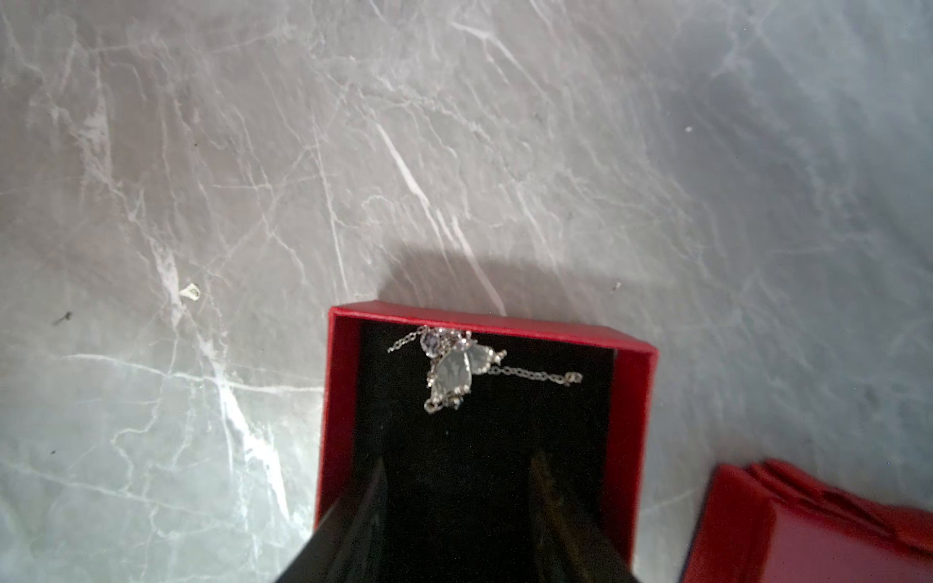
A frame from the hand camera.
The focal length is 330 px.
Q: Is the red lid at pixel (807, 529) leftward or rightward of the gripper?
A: right
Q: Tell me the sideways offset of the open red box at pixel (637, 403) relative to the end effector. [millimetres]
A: 48 to the right
